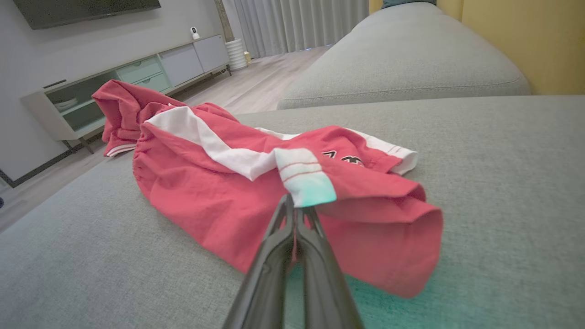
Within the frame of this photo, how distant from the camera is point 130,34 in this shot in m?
2.130

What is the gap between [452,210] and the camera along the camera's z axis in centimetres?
14.3

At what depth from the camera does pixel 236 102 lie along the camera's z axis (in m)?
1.912

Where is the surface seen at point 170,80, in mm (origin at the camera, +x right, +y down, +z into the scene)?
(-1208, -1012, 2193)

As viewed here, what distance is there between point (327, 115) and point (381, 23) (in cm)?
115.0

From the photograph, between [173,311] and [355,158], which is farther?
[355,158]

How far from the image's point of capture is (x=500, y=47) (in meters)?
0.586

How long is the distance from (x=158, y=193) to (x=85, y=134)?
2123mm

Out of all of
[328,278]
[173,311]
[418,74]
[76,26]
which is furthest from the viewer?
[76,26]

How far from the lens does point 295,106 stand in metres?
0.570

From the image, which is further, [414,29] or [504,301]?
[414,29]

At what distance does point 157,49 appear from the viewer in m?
2.390

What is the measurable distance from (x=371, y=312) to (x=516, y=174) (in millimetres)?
144

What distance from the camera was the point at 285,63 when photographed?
2.813 meters

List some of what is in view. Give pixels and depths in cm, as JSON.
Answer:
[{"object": "yellow wall", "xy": [525, 46], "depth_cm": 45.7}, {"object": "grey fabric sofa", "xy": [411, 64], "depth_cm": 49.4}, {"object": "low media cabinet", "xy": [137, 75], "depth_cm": 191.5}, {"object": "wall-mounted television", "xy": [87, 11], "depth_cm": 172.0}]

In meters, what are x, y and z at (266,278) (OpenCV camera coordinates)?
(-0.008, 0.028, 0.065)

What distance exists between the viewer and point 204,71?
2.567 meters

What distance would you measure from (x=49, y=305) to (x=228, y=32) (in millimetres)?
3685
